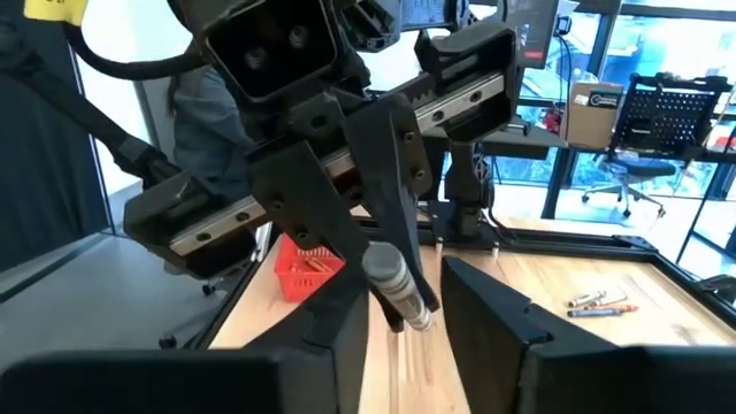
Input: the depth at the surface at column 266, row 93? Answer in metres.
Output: 0.15 m
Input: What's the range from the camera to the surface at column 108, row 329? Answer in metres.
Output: 1.59 m
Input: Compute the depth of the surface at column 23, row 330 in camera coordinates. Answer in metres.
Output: 1.55 m
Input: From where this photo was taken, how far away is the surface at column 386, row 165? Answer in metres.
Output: 0.15 m
